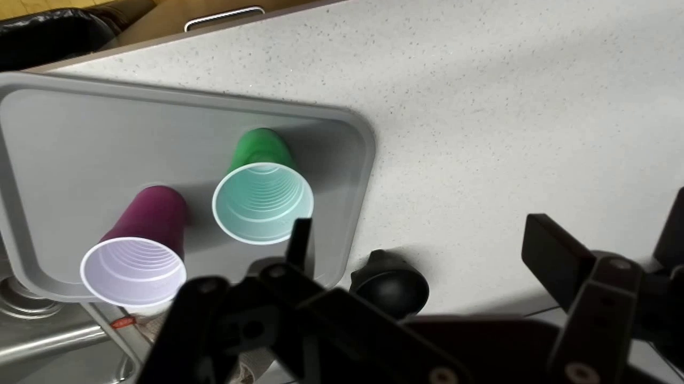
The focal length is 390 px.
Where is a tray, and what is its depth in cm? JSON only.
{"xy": [100, 139], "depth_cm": 42.2}
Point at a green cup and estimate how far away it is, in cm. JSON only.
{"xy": [262, 199], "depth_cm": 43.2}
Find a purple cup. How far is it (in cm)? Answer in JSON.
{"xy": [134, 275], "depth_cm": 42.1}
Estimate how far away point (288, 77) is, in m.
0.426
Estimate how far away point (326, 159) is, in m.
0.486
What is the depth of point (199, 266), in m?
0.541
